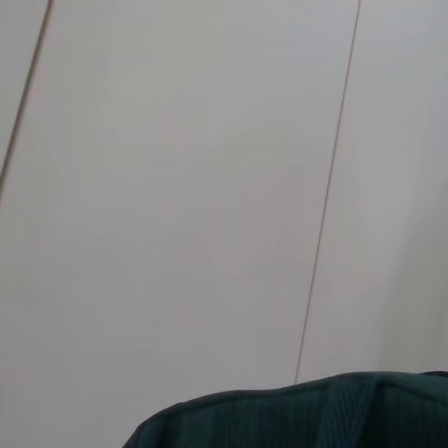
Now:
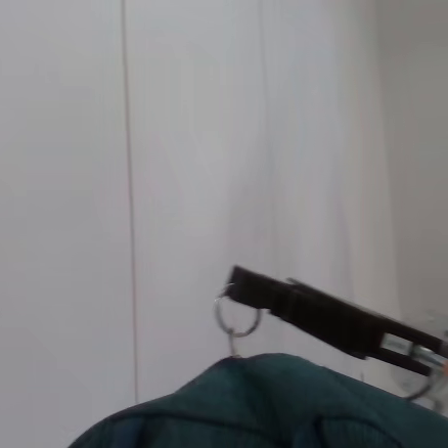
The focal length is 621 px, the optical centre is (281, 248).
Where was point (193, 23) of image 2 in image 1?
[410, 51]
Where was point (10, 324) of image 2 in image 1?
[198, 310]
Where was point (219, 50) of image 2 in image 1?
[429, 81]
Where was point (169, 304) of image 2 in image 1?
[335, 324]
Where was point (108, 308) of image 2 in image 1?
[282, 315]
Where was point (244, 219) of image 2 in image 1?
[420, 255]
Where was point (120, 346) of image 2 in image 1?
[284, 354]
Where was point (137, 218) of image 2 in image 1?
[323, 233]
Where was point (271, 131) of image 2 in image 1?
out of view
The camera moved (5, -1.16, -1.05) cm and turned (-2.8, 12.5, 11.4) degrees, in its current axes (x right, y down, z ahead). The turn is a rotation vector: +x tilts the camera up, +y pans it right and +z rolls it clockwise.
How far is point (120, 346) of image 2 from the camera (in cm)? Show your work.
Same point in image 1: (284, 354)
Lens distortion: small
Corrected for the turn = (284, 354) rotated by (2.8, -12.5, -11.4) degrees = (166, 336)
Shift in x = 166 - 120 = 46 px
Pixels from centre = 166 - 281 = -115 px
Depth = (focal length · move right - pixels from centre · move ahead) / shift = (621 · 5 - (-115) · (-1.05)) / 46 = (3105 - 120.75) / 46 = 2984.25 / 46 = 64.9 cm
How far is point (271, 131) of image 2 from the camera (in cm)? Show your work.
Same point in image 1: out of view, so can't triangulate
Depth by eye ≈ 105.0 cm
